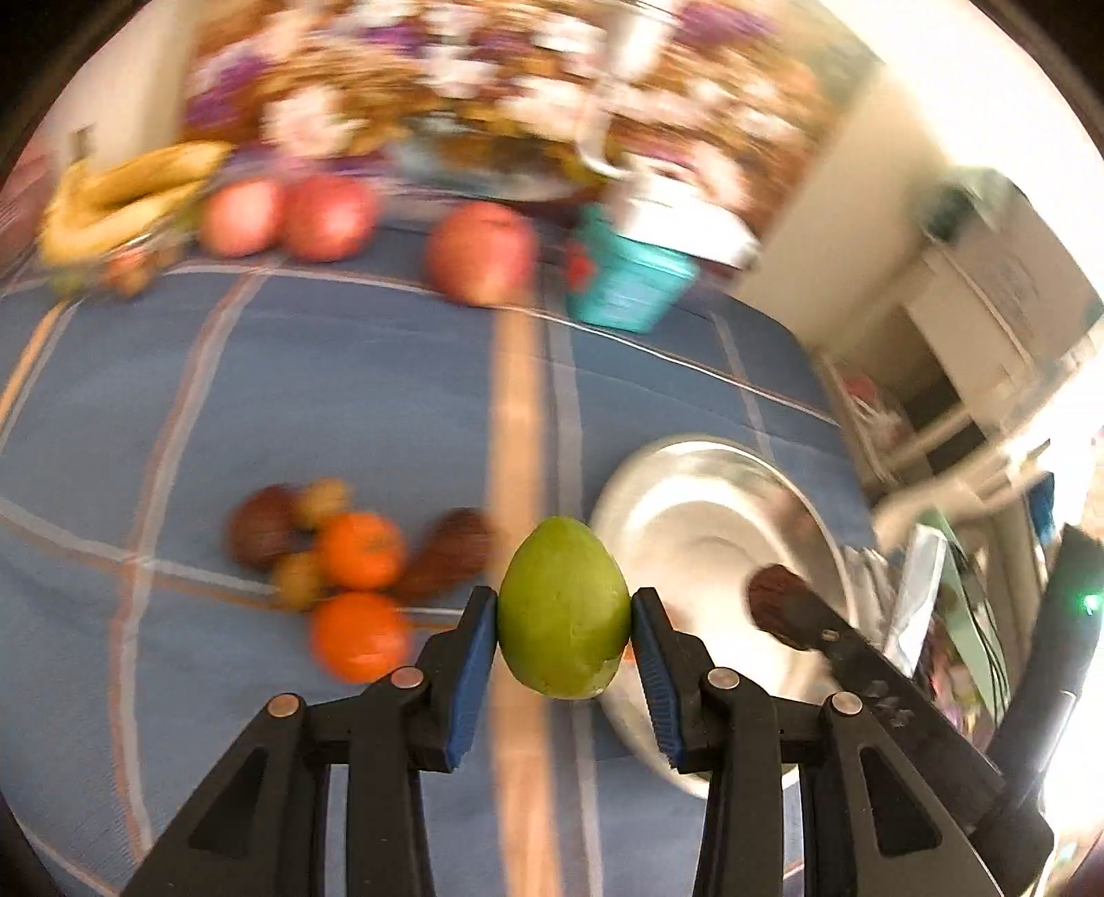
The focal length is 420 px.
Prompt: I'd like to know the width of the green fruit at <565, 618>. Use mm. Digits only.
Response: 36

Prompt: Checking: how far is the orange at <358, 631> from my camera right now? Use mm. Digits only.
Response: 142

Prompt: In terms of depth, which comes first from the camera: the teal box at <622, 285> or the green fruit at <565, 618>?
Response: green fruit

